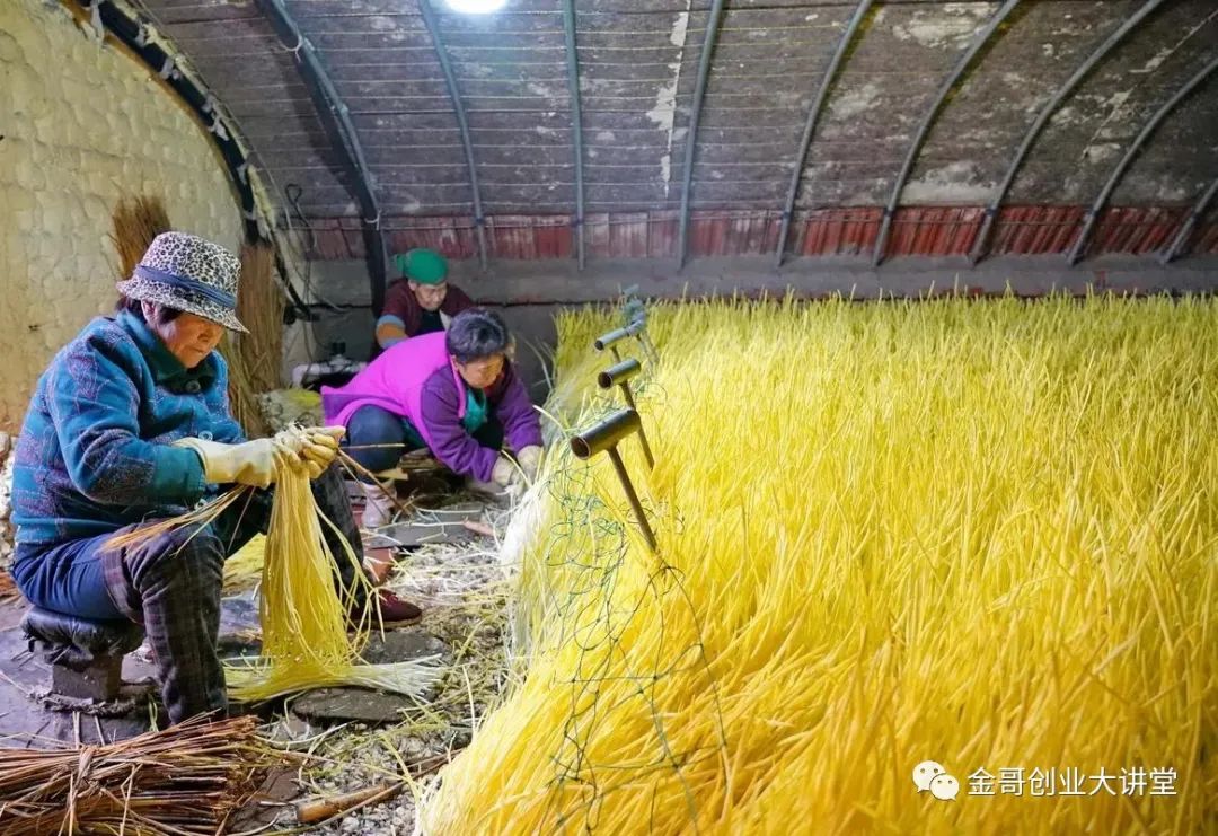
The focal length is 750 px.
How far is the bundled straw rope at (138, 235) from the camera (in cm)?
332.2
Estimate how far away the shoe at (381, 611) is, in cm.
222.7
